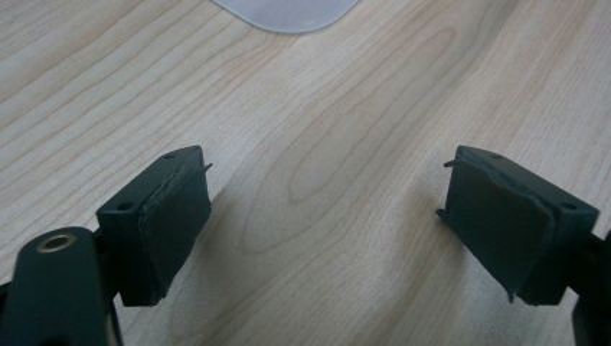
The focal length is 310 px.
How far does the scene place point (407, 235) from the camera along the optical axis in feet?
0.322

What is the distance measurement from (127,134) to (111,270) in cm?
6.6

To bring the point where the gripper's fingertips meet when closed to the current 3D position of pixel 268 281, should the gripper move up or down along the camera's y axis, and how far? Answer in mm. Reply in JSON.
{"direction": "down", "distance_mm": 26}

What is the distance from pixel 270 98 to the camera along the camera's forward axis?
0.392ft

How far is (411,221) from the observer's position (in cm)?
10.0

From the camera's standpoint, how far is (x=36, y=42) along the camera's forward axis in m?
0.131

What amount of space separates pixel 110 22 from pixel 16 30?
3.9 centimetres

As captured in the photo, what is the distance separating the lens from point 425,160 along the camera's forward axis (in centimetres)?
10.9

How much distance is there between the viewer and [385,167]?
108 mm

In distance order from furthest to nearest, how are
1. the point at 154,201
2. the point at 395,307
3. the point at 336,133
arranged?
1. the point at 336,133
2. the point at 395,307
3. the point at 154,201

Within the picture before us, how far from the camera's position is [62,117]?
11.5cm

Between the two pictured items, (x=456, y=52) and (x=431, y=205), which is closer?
(x=431, y=205)

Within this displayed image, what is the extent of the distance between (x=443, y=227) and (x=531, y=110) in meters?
0.062

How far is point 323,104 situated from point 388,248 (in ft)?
0.188

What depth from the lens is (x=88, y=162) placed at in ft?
0.354

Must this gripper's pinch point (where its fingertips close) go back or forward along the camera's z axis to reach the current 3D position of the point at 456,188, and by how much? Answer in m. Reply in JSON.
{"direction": "back", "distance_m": 0.025}

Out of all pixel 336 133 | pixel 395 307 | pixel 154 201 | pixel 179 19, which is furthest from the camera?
pixel 179 19

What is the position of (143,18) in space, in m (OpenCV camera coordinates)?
(-0.071, -0.068, 0.137)

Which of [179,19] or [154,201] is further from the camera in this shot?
[179,19]

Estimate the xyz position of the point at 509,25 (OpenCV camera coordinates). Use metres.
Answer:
(0.091, -0.065, 0.137)

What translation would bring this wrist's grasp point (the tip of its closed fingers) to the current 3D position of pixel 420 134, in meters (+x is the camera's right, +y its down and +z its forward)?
(0.032, -0.020, 0.001)

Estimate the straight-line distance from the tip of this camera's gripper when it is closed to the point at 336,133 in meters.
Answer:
0.021

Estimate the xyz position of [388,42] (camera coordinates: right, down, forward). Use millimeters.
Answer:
(36, -55, 132)

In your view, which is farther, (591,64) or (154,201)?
(591,64)

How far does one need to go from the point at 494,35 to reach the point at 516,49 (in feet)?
0.036

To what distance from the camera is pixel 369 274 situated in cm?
9.3

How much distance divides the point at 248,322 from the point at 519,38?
15.6 cm
